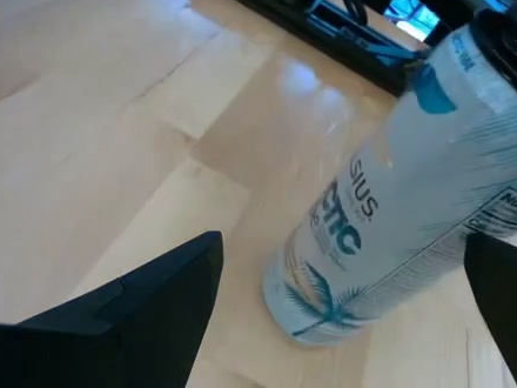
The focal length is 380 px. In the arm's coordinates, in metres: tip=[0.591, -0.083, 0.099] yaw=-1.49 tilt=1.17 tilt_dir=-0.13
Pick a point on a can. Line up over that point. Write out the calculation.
Can: pixel (504, 136)
Spot straight below the gripper: (234, 356)
Error right in the image ≈ 0.018 m
Error up in the image ≈ 0.007 m
Image right, in the arm's axes = (cos(yaw), sin(yaw)) = (cos(-1.49), sin(-1.49)) = (0.081, -0.997)
Image up, in the arm's axes = (-sin(yaw), cos(yaw)) = (0.997, 0.081)
Move = error right * image right + error up * image up = 0.018 * (0.081, -0.997) + 0.007 * (0.997, 0.081) = (0.008, -0.017) m
Goal = tip + move = (0.591, -0.083) + (0.008, -0.017) = (0.599, -0.100) m
Length of the move = sqrt(0.008^2 + (-0.017)^2) = 0.019 m
Lined up before moving (within 0.02 m)? 0.019 < 0.02, so yes
